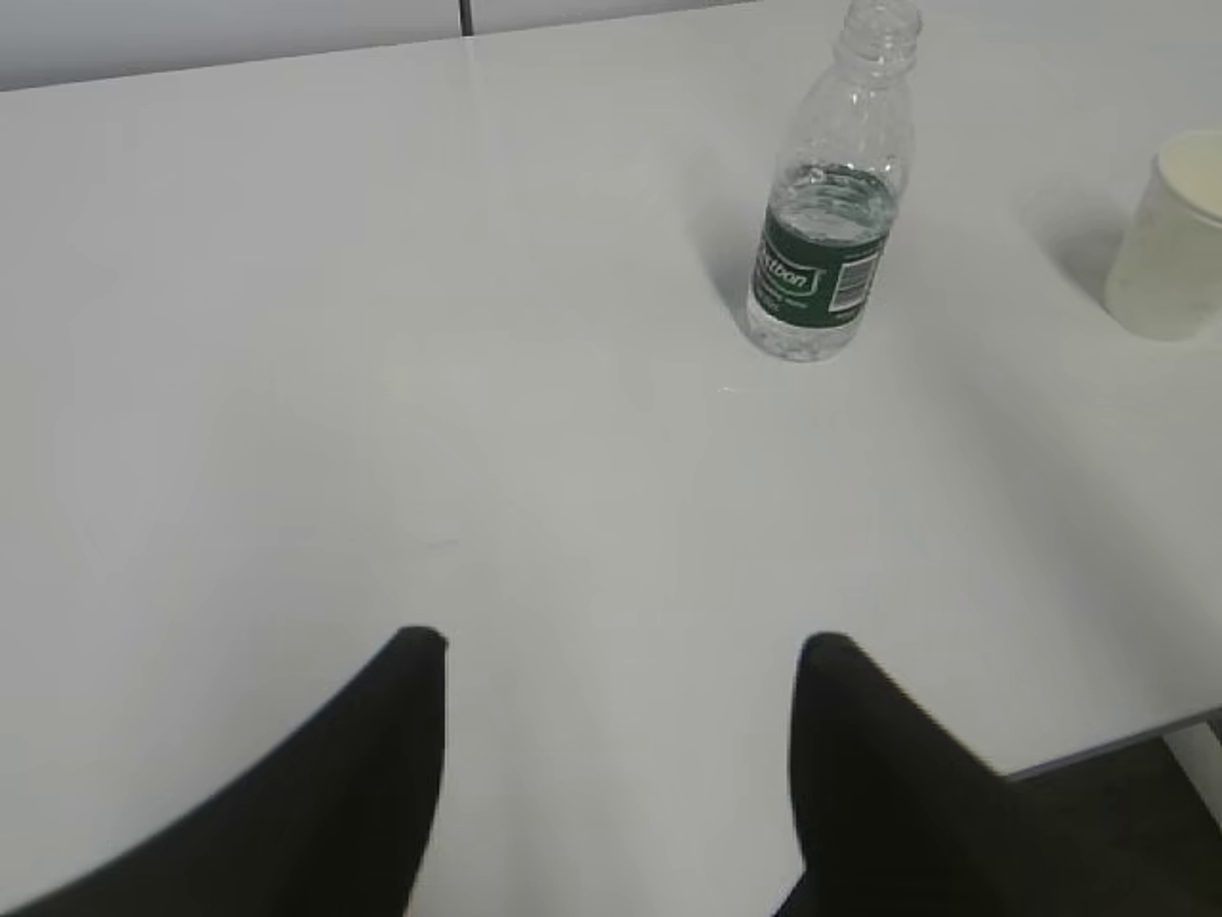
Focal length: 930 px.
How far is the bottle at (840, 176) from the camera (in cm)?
39.4
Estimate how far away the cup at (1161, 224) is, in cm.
47.2
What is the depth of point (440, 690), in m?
0.110
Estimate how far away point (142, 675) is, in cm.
37.3
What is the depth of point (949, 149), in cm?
60.4
